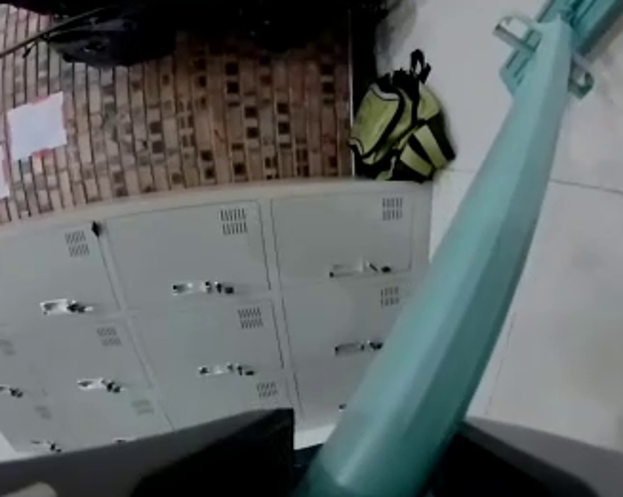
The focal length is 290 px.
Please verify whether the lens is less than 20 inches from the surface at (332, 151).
nope
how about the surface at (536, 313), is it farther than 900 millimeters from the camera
nope
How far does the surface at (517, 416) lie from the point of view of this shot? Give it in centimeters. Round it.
46 centimeters
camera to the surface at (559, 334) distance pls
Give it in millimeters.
376 millimeters
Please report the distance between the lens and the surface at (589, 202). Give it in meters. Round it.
0.32 meters
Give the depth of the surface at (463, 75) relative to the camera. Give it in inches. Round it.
22 inches
